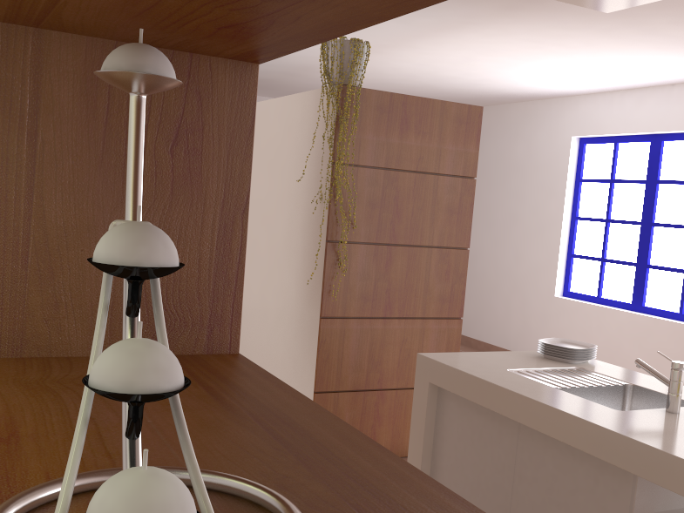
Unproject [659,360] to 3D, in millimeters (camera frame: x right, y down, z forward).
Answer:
(2435, 797, 5918)

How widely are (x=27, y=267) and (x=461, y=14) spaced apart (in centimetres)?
405

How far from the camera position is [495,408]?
2.79m

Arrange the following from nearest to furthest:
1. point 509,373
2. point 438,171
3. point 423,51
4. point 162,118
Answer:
point 162,118 < point 509,373 < point 438,171 < point 423,51

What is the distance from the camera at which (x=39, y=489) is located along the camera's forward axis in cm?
35

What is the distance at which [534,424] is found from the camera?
8.53 feet

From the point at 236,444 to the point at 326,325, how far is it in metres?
3.59

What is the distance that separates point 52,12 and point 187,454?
0.38 meters

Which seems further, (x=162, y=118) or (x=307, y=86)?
(x=307, y=86)

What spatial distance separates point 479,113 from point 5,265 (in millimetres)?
3935

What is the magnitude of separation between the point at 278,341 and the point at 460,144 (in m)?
1.54

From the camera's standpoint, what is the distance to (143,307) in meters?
0.67

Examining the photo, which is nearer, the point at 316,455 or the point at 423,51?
the point at 316,455

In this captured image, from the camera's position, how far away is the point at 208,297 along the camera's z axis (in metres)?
0.70

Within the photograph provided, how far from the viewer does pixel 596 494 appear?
7.88 ft

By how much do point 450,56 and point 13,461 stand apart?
544cm

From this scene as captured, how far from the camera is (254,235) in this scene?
495 centimetres

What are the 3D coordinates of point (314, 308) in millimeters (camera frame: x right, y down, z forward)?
(-148, 278, 4101)

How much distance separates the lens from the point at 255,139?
5.00 m

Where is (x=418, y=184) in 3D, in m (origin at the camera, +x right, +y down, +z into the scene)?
(0.42, -0.39, 4.20)

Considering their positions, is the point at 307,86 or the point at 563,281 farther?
the point at 307,86

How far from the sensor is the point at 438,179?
426cm

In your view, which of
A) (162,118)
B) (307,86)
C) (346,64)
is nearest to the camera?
(162,118)
